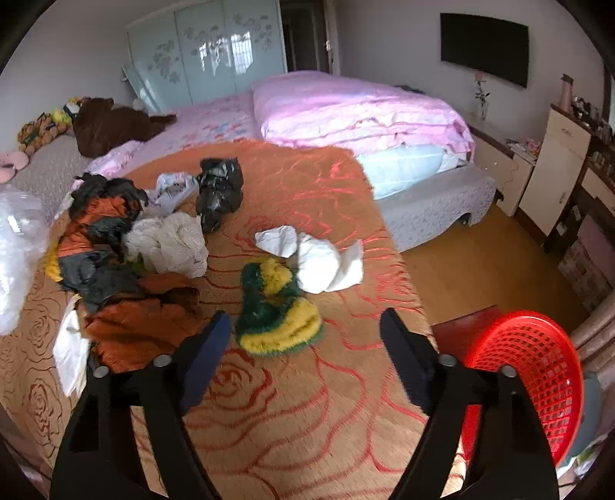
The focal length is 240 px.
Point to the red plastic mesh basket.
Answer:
(530, 381)

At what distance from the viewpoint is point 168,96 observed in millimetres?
2456

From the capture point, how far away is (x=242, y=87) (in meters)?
2.749

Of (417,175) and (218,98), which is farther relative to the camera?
(218,98)

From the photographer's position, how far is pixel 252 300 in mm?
128

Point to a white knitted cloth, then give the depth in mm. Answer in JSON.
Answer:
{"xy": [169, 242], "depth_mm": 138}

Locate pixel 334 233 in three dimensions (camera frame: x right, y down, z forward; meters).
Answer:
(0.024, -0.016, 0.196)

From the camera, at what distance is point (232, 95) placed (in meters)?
1.797

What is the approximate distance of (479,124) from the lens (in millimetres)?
1164

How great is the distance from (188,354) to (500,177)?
1650mm

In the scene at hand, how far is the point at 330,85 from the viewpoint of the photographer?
0.866 meters

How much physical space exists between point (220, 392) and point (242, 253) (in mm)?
109

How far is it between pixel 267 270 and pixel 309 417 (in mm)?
88

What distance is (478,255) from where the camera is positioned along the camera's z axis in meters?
0.880

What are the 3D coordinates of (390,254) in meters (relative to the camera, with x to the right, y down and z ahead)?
(0.067, 0.001, 0.178)

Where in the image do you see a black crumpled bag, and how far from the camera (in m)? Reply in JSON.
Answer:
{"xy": [219, 192], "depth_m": 0.200}

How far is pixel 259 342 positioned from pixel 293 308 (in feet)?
0.082

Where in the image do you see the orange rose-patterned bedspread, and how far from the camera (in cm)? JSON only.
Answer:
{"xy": [300, 419], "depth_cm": 10.4}

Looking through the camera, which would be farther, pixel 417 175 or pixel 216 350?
pixel 417 175

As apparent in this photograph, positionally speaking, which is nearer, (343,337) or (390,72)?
(343,337)

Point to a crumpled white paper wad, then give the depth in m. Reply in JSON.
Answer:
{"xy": [314, 258], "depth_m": 0.149}

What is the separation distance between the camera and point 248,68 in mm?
2563
